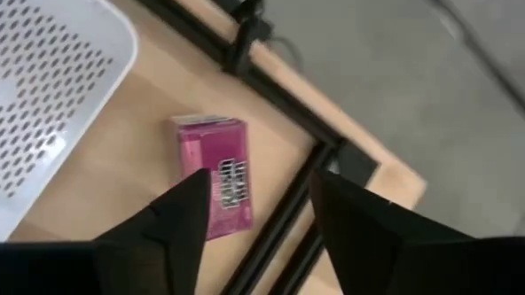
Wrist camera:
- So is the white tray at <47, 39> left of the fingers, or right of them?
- Left, that's it.
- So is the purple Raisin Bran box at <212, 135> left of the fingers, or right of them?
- Left, that's it.
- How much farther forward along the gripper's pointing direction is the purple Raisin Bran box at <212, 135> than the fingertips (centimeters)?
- 6.2 centimeters.
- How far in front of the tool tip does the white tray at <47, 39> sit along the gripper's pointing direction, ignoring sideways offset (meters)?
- 0.155 meters more.
